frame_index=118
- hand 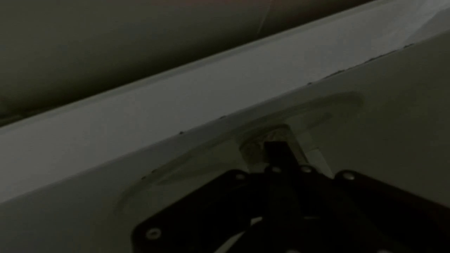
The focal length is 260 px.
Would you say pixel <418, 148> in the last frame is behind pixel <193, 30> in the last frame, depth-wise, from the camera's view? Yes.
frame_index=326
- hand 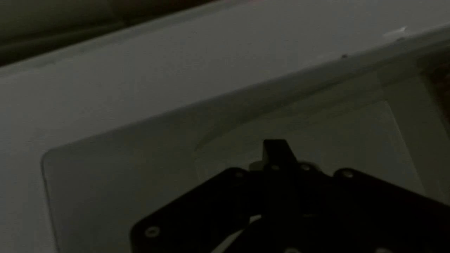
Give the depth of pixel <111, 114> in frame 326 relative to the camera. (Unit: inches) Its depth is about 3.9 inches.
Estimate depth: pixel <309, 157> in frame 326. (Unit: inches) Depth: 16.5 inches.
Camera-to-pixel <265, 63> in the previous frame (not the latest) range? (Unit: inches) 5.9 inches from the camera.
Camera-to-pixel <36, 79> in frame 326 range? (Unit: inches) It's about 4.0 inches away.
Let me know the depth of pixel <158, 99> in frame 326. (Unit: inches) 4.0 inches or so.
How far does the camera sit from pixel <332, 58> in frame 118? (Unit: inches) Close to 6.0 inches.
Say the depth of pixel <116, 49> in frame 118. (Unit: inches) Approximately 5.6 inches.
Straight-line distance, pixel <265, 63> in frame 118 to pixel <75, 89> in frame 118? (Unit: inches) roughly 4.5 inches
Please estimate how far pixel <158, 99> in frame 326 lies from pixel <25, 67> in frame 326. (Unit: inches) 2.2 inches or so.
